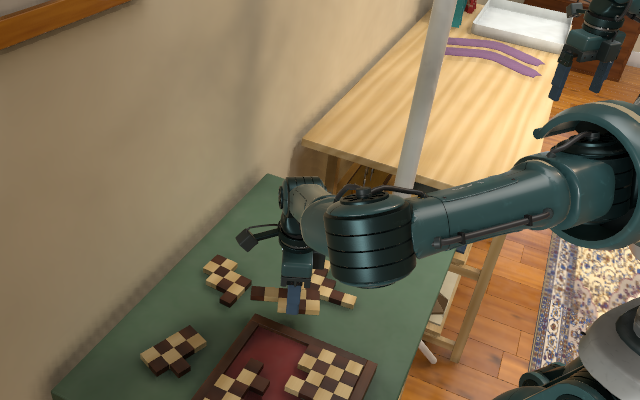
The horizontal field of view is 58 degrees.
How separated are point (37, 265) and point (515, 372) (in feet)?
5.445

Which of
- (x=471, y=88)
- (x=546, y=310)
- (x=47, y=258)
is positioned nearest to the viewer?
(x=47, y=258)

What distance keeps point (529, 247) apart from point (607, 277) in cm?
32.7

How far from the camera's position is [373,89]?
1850mm

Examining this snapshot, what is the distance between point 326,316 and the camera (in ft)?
3.456

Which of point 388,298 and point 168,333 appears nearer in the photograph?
point 168,333

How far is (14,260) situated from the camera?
75.3cm

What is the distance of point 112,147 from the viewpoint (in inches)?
34.04

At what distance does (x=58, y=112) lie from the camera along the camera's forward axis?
74.2cm

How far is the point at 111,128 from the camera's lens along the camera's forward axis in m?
0.849

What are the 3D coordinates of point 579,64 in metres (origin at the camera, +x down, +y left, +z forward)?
(-0.988, -1.892, 4.240)

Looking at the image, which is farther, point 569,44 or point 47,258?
point 569,44

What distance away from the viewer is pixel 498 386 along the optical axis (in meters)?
1.925

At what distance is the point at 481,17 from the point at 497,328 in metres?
1.337

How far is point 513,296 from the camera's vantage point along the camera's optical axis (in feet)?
7.481

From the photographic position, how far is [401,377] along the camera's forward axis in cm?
96.1

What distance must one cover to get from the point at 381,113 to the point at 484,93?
0.416 metres

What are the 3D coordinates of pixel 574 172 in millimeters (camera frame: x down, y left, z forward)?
(-30, -277, 632)

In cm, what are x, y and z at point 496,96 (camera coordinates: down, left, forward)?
(-33.9, -57.7, 190.2)

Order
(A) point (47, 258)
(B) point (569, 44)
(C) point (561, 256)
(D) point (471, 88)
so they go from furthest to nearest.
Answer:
(C) point (561, 256) > (D) point (471, 88) > (B) point (569, 44) > (A) point (47, 258)

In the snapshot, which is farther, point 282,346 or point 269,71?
point 269,71

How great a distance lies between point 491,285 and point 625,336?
4.748ft

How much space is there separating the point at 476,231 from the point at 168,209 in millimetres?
651
